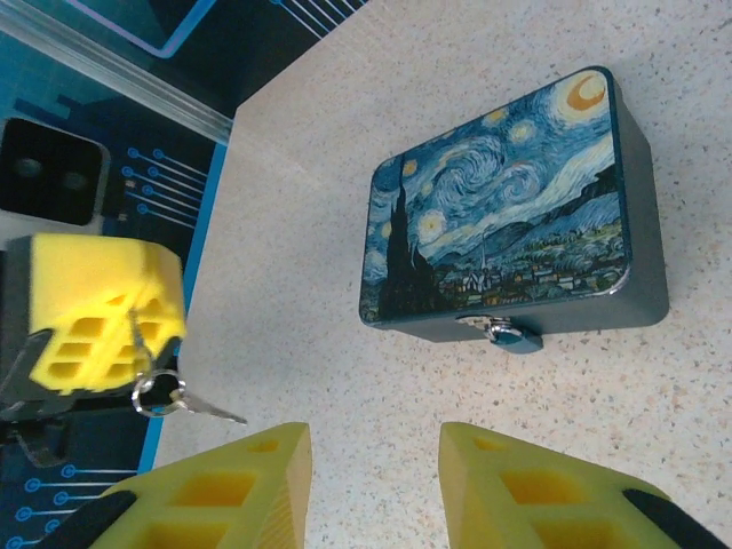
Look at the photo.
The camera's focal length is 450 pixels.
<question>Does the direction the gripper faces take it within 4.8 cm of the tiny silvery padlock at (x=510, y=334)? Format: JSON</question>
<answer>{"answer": false}</answer>
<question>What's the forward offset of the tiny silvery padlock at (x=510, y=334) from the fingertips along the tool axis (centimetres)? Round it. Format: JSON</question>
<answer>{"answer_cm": 16}</answer>
